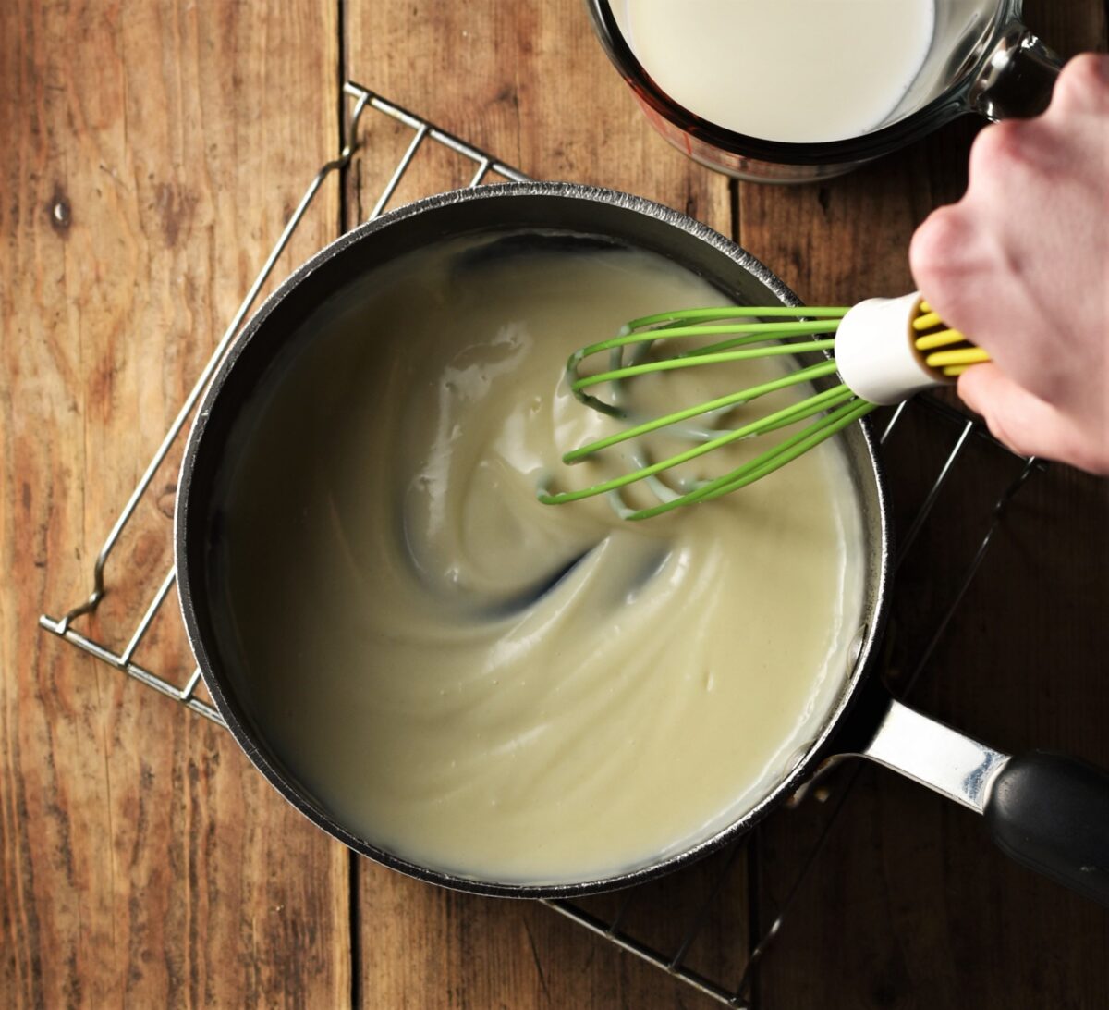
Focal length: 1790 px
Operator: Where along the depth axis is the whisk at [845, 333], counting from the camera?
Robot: Close to 379mm.
